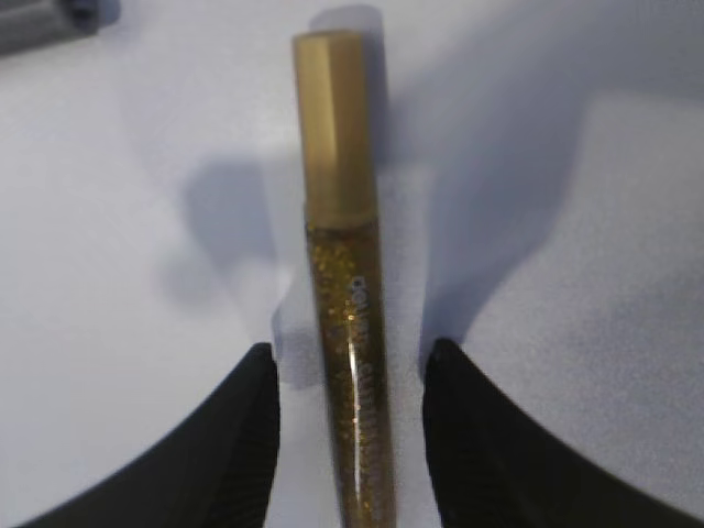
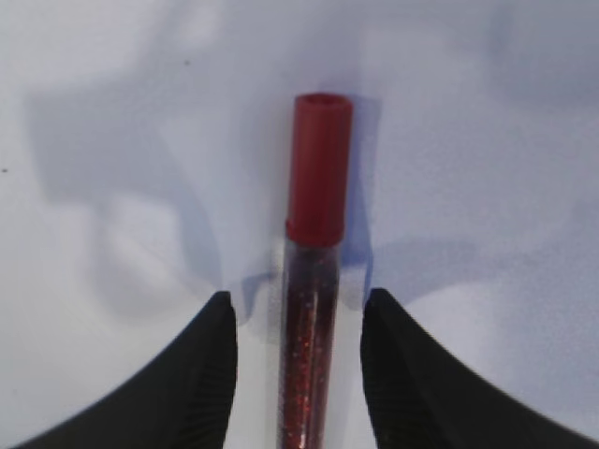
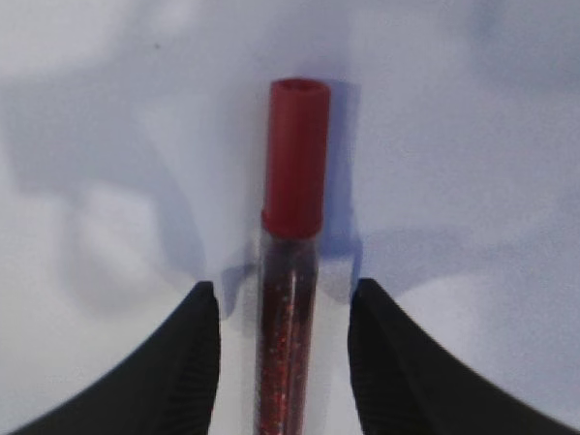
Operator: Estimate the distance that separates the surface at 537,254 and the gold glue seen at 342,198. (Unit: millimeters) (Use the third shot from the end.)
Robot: about 42 mm
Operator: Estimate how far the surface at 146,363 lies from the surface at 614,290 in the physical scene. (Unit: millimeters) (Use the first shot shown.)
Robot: about 108 mm
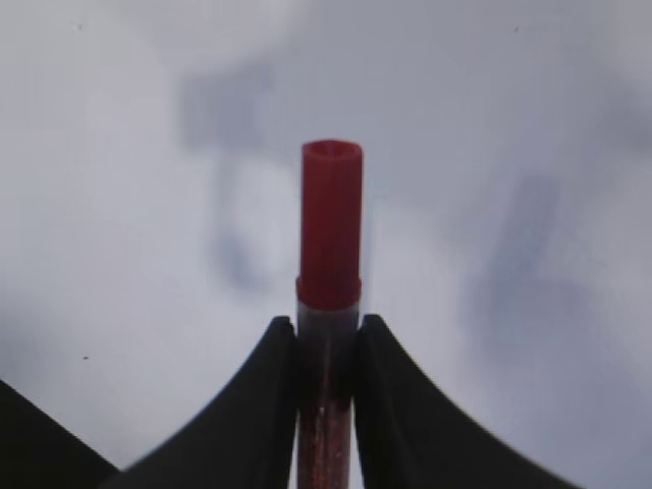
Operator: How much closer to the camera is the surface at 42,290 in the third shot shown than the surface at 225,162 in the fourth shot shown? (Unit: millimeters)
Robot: 59 mm
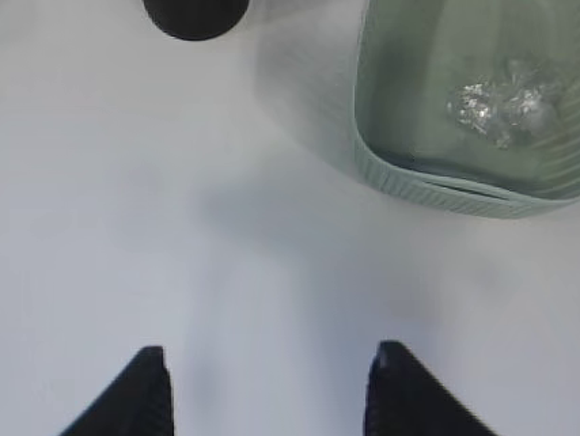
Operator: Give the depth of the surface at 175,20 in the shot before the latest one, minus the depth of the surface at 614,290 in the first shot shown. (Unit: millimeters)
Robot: 67 mm
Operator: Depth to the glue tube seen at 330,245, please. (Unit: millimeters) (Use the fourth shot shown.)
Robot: about 100 mm
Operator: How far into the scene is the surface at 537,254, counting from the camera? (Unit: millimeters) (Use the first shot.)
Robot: about 107 mm
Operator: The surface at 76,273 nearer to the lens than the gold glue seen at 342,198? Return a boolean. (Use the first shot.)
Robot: false
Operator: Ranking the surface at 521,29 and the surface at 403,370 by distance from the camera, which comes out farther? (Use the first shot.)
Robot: the surface at 403,370
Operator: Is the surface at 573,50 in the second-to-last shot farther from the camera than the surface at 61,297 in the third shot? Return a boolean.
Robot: true
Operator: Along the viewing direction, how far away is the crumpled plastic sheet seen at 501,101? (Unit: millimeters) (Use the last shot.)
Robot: about 464 mm
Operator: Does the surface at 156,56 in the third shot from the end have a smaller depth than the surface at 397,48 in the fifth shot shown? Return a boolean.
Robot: true
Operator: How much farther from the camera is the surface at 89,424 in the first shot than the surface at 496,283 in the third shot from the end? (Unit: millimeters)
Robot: 21 mm
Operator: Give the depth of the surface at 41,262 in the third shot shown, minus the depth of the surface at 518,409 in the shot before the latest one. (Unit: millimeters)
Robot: -92 mm
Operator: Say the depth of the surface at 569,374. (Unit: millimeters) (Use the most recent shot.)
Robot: about 433 mm
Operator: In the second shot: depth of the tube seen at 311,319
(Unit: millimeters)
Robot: about 116 mm
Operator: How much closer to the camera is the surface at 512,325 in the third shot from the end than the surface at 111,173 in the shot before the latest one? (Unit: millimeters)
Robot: 60 mm
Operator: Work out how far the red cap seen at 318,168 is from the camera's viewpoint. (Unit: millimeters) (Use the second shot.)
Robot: about 99 mm
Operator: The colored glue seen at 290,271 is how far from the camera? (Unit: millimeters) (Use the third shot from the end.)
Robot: about 111 mm
